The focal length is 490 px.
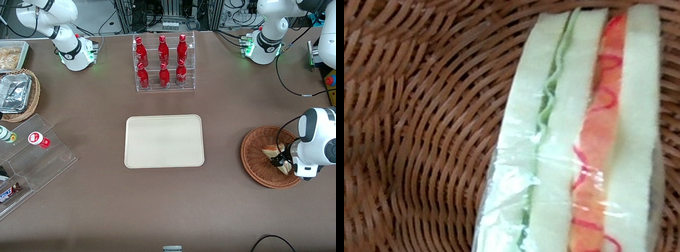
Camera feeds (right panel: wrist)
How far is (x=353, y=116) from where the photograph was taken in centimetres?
22.3

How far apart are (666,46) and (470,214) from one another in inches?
4.79

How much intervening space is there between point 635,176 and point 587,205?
0.055 feet

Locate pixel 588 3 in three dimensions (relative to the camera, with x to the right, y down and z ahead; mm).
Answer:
(31, -49, 193)

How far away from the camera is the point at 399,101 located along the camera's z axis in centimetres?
23.1

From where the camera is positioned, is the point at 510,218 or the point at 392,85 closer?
the point at 510,218

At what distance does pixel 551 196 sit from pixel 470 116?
3.65 inches

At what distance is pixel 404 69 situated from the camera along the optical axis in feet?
0.731

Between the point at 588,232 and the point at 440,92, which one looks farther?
the point at 440,92

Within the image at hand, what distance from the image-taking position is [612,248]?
0.430 feet

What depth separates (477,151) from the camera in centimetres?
22.7

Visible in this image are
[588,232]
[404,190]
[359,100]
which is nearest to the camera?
[588,232]

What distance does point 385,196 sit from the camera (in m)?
0.250

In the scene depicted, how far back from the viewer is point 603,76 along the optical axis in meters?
0.156

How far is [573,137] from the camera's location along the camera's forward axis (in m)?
0.146

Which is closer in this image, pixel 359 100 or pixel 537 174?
pixel 537 174

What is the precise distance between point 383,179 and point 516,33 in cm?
9.8

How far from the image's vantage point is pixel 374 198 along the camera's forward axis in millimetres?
247

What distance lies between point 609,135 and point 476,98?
9.2cm

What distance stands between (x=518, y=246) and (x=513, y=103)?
49mm

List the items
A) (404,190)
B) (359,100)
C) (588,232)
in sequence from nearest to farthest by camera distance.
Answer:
1. (588,232)
2. (359,100)
3. (404,190)

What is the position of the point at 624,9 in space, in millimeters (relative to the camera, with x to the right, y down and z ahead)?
(44, -46, 189)

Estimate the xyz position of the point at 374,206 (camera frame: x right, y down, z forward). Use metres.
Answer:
(-0.066, 0.040, 0.247)
